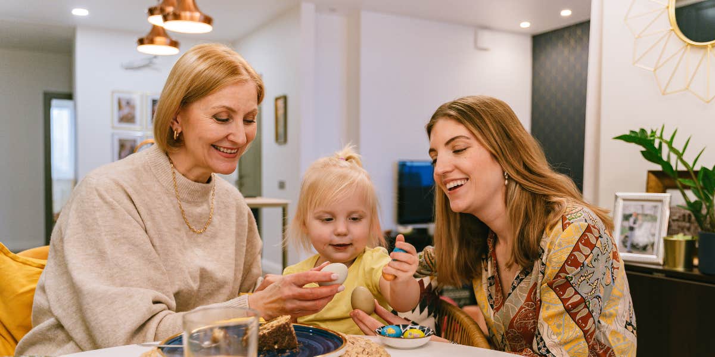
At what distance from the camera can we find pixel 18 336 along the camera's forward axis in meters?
1.52

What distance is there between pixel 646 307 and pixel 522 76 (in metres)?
5.37

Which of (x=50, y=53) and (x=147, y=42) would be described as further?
(x=50, y=53)

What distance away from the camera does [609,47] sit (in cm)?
316

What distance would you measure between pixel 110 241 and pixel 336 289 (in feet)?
1.92

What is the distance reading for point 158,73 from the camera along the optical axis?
7574 mm

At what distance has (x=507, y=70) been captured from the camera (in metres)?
7.34

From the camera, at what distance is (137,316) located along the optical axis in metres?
1.20

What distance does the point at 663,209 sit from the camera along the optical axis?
108 inches

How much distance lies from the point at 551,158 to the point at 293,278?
6503 mm

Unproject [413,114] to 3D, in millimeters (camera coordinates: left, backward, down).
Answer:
(-707, -6648, -801)

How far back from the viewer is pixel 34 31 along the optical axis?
24.2ft

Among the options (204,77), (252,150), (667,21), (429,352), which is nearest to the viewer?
(429,352)

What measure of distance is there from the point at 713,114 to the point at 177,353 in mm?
2841

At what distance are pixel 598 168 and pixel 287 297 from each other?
2.59m

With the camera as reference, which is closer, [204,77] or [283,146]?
[204,77]

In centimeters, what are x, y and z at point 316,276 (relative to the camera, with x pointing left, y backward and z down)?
(9, -117, 22)

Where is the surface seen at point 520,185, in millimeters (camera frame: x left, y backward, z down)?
(-447, -1453, 18)

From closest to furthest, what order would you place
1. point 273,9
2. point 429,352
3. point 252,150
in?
1. point 429,352
2. point 273,9
3. point 252,150

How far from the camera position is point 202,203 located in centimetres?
161

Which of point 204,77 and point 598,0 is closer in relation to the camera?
point 204,77

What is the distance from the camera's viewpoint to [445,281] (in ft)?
5.41

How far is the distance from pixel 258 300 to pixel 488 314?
2.18ft
